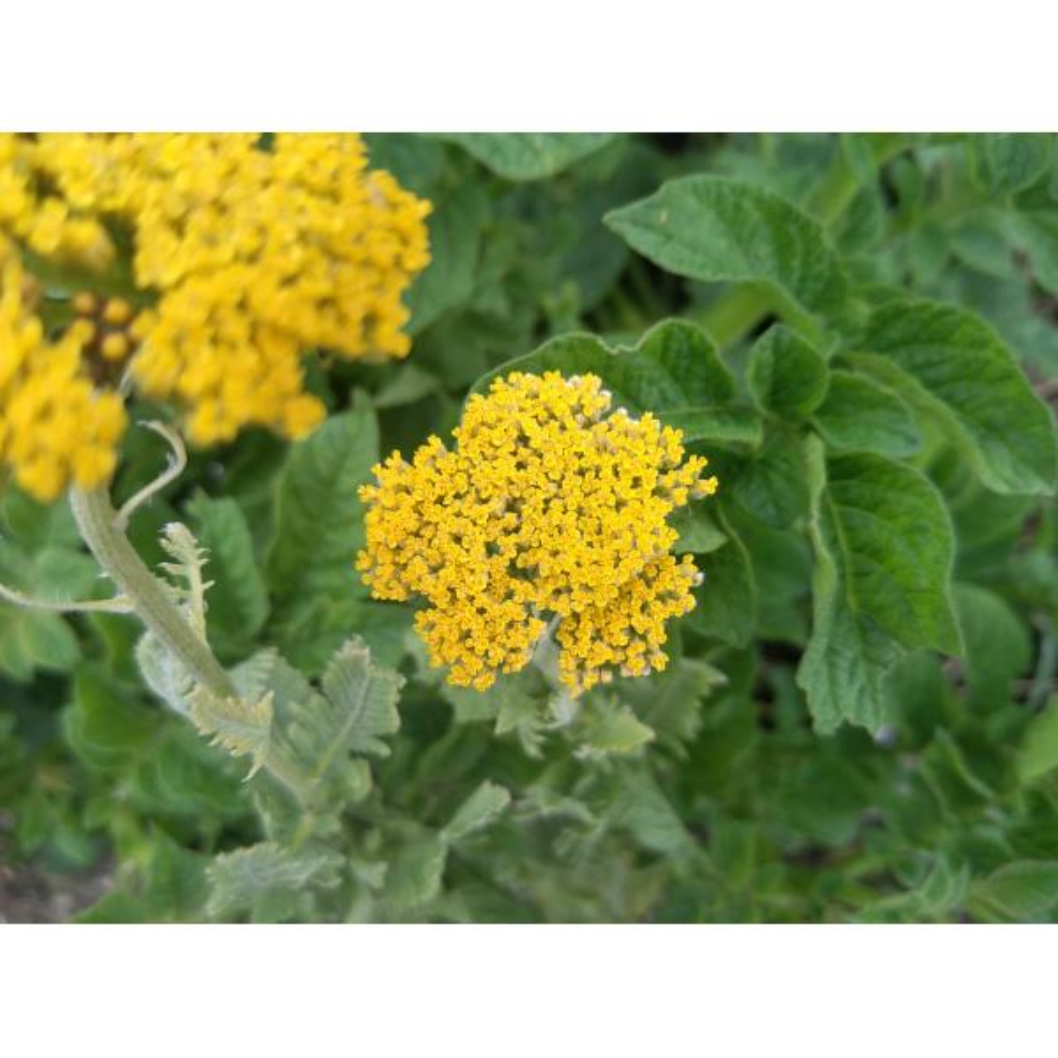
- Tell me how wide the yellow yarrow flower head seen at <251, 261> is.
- 3 inches
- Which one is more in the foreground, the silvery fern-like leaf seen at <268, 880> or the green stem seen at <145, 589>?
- the green stem
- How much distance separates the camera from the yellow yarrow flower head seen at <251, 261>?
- 12 inches
